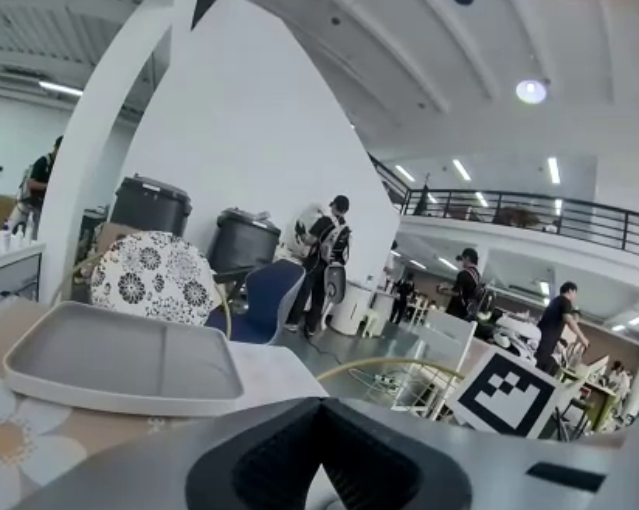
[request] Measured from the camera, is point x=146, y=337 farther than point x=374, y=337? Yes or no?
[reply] No
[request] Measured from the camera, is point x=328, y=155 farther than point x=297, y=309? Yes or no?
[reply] Yes
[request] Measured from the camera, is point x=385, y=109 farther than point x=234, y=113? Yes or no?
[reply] Yes
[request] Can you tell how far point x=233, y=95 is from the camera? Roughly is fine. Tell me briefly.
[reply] Approximately 2.3 m.
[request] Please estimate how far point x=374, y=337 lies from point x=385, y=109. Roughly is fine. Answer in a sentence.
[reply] They're about 6.6 m apart.
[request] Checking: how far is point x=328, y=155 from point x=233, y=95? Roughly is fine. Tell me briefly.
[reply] Roughly 1.4 m in a straight line.
